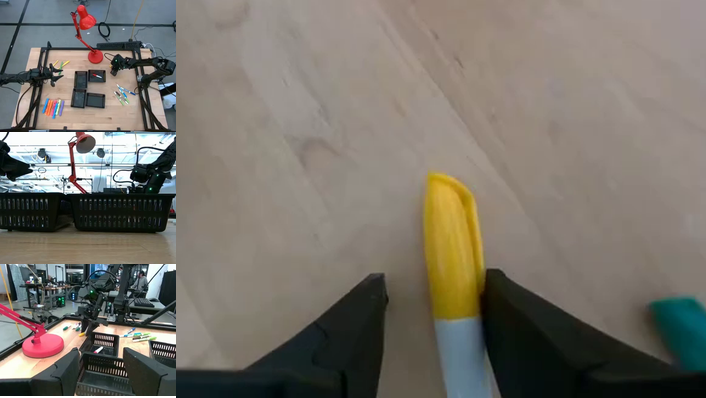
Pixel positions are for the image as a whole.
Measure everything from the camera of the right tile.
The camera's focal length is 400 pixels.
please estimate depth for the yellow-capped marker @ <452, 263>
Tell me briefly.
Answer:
Relative to the camera, the yellow-capped marker @ <452, 263> sits at a depth of 9cm.
